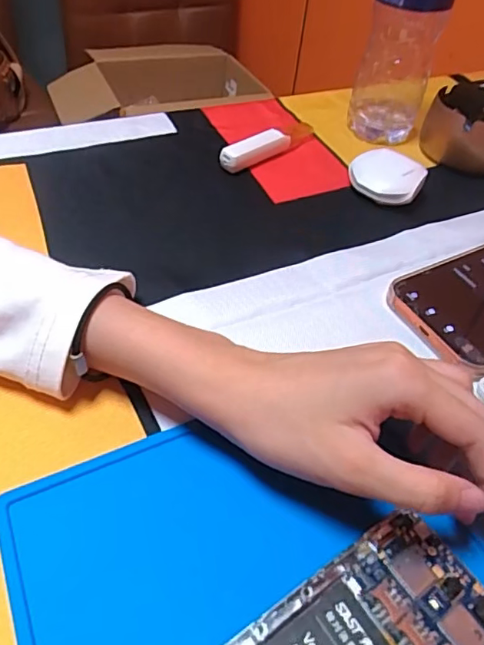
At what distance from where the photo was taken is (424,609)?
0.229m

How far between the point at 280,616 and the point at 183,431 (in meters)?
0.092

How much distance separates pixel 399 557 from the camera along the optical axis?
0.241m

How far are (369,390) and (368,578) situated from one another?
77 millimetres

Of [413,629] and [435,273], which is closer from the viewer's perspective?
[413,629]

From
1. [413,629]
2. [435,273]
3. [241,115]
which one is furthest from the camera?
[241,115]

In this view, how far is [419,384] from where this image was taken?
225mm

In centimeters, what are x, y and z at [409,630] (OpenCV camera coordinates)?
(6.4, 11.7, 22.3)

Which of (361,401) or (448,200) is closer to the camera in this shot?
(361,401)

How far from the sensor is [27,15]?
1163 millimetres

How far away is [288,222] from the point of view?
41.4cm

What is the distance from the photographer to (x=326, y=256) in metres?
0.385

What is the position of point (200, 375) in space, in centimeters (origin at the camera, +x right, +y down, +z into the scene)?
(-1.9, 2.3, 25.2)

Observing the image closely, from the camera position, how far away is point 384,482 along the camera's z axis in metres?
0.219

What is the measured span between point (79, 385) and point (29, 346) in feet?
0.115

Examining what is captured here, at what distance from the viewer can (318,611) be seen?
228mm

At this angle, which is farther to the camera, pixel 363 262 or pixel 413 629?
pixel 363 262

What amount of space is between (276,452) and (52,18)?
1.260 metres

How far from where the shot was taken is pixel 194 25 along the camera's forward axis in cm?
120.7

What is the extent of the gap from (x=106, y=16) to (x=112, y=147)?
86.1 cm

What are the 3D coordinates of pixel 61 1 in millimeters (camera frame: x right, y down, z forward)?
(-394, -698, 1123)

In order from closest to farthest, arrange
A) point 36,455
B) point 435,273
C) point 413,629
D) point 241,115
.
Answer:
point 413,629 < point 36,455 < point 435,273 < point 241,115

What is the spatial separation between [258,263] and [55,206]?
6.52 inches
